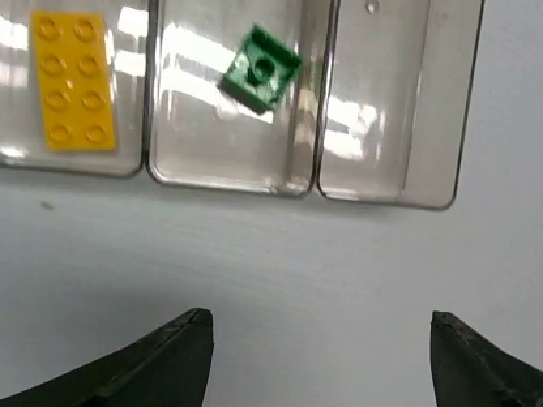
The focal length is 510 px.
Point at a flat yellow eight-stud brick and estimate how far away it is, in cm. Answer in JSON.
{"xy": [71, 80], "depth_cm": 24.5}
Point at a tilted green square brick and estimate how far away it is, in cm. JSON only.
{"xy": [260, 67], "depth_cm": 27.7}
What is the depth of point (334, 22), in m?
0.299
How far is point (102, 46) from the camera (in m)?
0.246
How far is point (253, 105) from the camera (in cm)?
29.2
